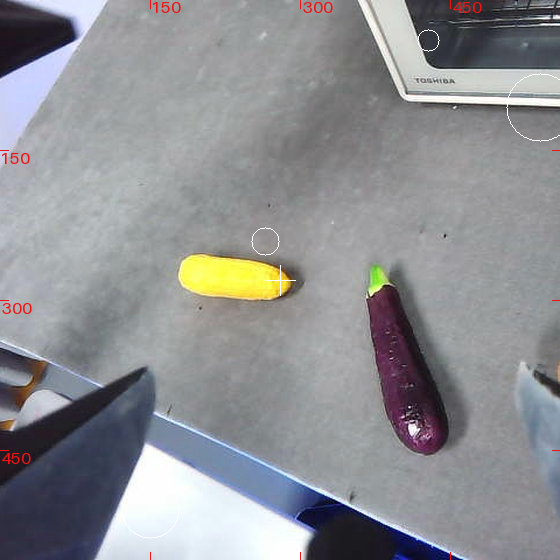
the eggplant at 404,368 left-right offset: Right by 5.0 centimeters.
